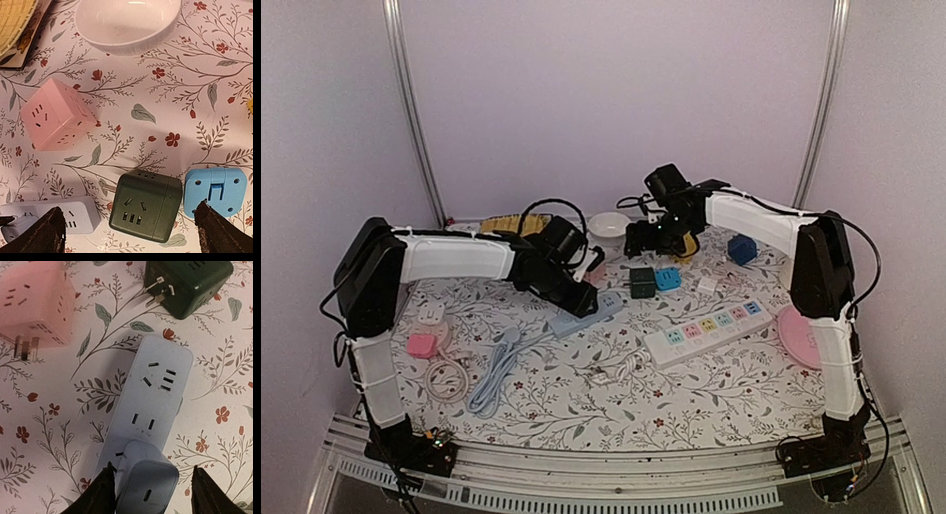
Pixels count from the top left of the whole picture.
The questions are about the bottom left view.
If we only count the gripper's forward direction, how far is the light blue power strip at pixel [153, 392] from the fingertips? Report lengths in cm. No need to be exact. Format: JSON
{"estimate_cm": 5}
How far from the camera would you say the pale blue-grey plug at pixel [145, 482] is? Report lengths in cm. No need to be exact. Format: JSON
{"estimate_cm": 8}
